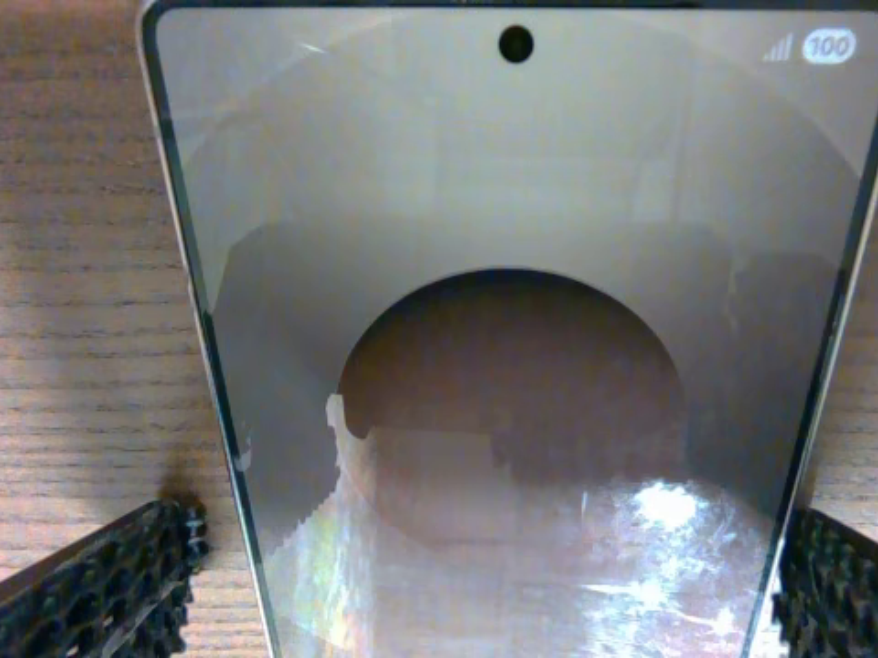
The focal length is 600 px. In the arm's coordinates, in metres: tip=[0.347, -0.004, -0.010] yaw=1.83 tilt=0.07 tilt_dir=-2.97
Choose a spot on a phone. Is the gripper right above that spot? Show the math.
Phone: pixel (524, 201)
Going straight down, the gripper lands at: (492, 539)
Gap right in the image ≈ 0.003 m
Gap up in the image ≈ 0.055 m
Image right, in the arm's axes = (cos(yaw), sin(yaw)) = (cos(1.83), sin(1.83)) = (-0.256, 0.967)
Image up, in the arm's axes = (-sin(yaw), cos(yaw)) = (-0.967, -0.256)
Move = gap right · image right + gap up · image up = 0.003 · (-0.256, 0.967) + 0.055 · (-0.967, -0.256) = (-0.054, -0.011) m
Target = tip + move = (0.347, -0.004) + (-0.054, -0.011) = (0.293, -0.015) m
Distance to move = √((-0.054)² + (-0.011)²) = 0.055 m
Lined up (within 0.02 m)? 0.055 ≥ 0.02, so no
